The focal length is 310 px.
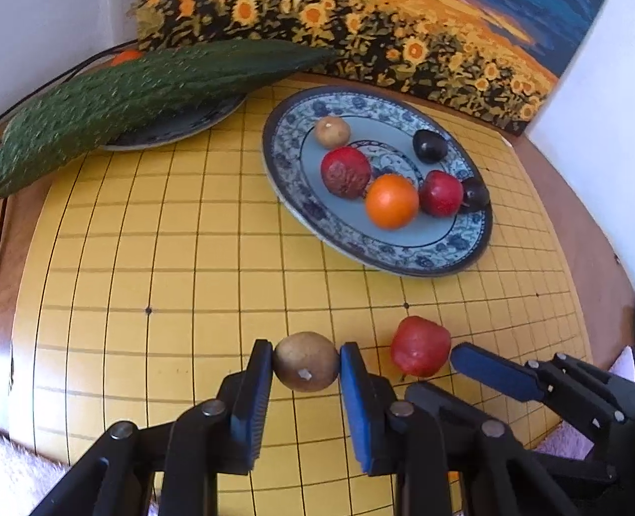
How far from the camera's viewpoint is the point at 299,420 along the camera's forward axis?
0.425ft

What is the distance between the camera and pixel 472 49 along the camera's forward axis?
24.4 centimetres

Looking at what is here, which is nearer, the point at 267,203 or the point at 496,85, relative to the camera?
the point at 267,203

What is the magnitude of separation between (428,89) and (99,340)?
1.239 ft

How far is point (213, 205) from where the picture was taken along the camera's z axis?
17.1 cm

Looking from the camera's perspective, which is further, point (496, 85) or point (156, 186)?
point (496, 85)

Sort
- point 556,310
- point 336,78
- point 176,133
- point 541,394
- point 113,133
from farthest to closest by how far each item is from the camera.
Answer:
point 336,78 > point 556,310 > point 176,133 > point 113,133 > point 541,394

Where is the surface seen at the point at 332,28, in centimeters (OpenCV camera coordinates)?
(1.8, -22.0, 23.0)

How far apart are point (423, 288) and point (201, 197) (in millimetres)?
146

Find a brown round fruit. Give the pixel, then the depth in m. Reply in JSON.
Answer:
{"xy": [306, 368], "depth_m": 0.107}

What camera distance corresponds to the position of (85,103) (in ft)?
0.399

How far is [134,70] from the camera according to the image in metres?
0.142

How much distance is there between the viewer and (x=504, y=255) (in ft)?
0.715

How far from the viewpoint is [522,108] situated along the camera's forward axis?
0.310m

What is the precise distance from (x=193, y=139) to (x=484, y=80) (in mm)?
329

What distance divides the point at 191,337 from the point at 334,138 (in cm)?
15.0

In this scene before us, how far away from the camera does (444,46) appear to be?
245 millimetres

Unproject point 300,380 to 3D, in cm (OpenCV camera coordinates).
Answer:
(-0.6, 4.6, 10.7)
